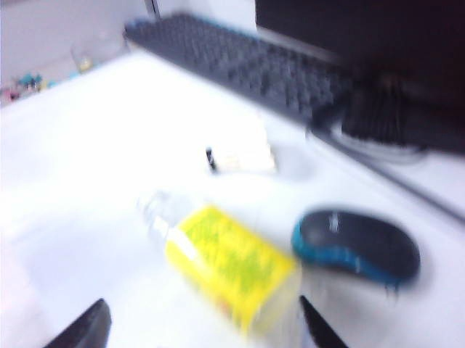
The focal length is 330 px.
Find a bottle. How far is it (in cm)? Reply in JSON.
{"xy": [232, 272], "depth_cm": 21.4}
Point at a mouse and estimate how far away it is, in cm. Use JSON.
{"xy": [356, 247], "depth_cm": 24.4}
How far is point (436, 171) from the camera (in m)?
0.33
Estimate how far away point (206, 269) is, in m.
0.22
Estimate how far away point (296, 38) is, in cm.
38.1
